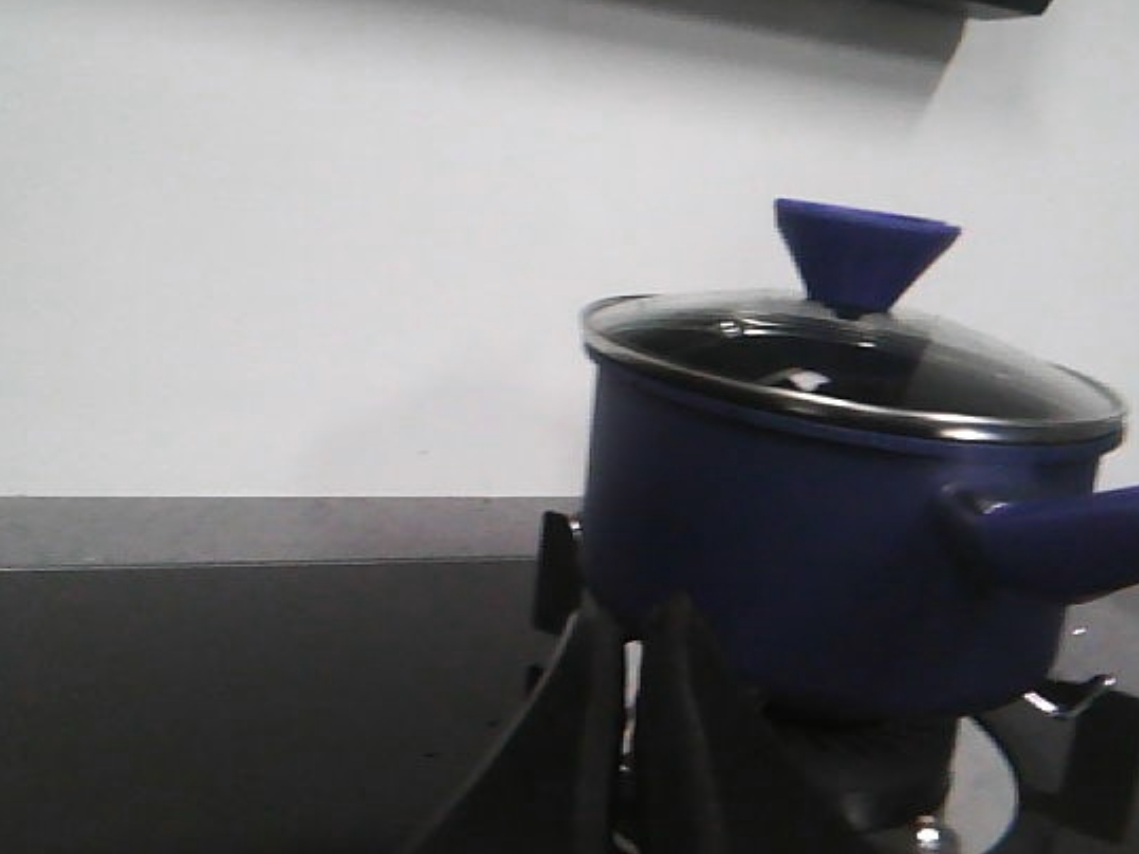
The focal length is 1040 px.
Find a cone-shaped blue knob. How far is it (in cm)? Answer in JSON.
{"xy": [867, 254], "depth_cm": 32.0}
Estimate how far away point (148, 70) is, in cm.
47.6
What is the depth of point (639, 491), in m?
0.31
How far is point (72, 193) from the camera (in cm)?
48.0
